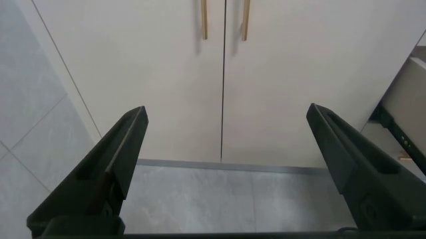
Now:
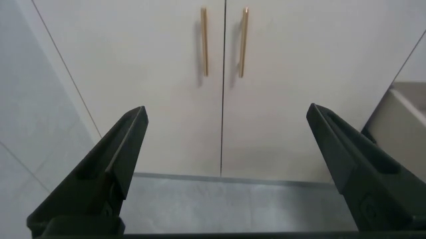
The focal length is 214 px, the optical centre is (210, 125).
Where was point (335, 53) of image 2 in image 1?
[350, 12]
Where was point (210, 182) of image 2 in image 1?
[209, 171]
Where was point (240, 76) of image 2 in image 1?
[243, 39]
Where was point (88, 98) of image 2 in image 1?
[76, 71]
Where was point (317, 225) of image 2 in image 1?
[325, 215]
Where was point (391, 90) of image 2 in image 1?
[412, 58]
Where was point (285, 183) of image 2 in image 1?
[290, 171]
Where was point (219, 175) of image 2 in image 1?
[220, 161]
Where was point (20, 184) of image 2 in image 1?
out of view
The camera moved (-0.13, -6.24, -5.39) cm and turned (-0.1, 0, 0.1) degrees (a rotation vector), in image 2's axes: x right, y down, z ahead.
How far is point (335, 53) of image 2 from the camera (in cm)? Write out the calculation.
In image 1: (350, 12)
Lens distortion: too large to triangulate
Depth by eye ≈ 44.4 cm
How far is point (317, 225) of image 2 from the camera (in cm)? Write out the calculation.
In image 1: (325, 215)
Lens distortion: small
Corrected for the turn = (325, 215) rotated by (0.1, 0, -0.1) degrees = (325, 214)
Parallax in y = 214 - 225 = -11 px
Pixels from centre = 214 - 125 = 89 px
Depth = (focal length * move down - pixels from centre * move ahead) / parallax = (214 * (-6.24) - 89 * (-5.39)) / (-11) = (-1335.36 - (-479.71)) / (-11) = -855.65 / (-11) = 77.8 cm
